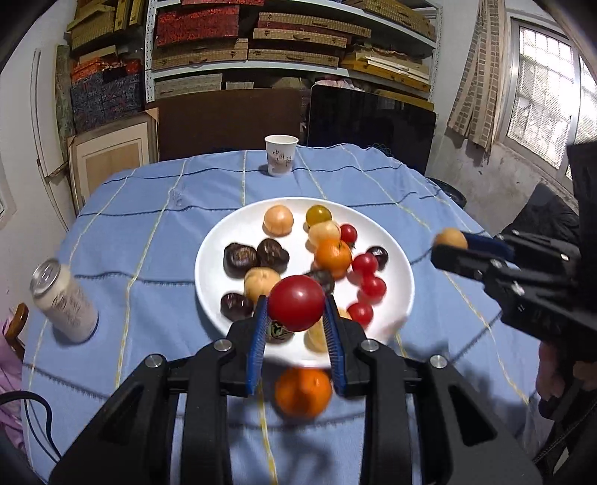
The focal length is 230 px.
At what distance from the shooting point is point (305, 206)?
0.354m

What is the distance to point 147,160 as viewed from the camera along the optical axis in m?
1.009

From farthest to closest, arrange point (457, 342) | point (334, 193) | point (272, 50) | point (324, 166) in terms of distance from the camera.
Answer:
1. point (272, 50)
2. point (324, 166)
3. point (334, 193)
4. point (457, 342)

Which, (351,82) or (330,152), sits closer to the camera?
(330,152)

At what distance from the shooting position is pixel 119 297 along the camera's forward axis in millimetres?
220

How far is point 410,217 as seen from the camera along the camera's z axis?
402mm

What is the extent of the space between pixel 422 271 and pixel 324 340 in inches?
7.95

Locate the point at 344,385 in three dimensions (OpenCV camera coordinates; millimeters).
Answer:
(16, 46, 64)

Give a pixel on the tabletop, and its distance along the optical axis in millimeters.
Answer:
[149,231], 322 millimeters

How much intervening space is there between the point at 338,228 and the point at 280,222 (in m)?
0.081

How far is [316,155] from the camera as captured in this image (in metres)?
0.615

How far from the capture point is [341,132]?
1.233 meters

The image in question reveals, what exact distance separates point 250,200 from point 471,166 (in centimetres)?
160.1

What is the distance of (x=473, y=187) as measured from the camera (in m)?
1.214

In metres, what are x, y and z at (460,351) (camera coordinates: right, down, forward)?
(0.204, 0.131, 0.206)

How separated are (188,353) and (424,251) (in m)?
0.352

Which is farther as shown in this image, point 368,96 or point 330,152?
point 368,96

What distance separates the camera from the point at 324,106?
111.8 cm
